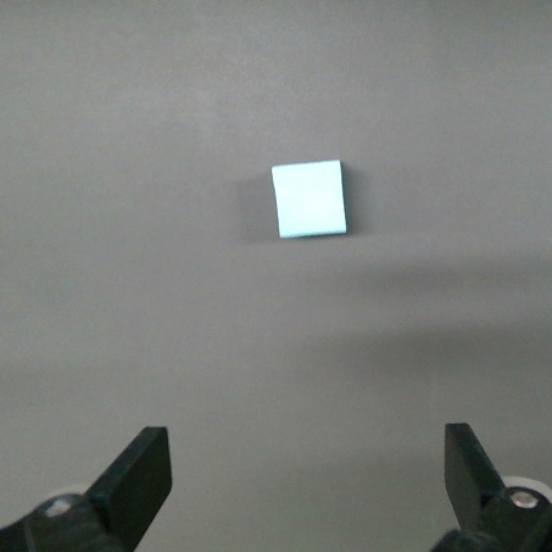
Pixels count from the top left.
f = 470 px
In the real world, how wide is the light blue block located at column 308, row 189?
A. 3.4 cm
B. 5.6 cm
B
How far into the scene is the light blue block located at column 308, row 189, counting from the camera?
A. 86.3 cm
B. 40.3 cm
B
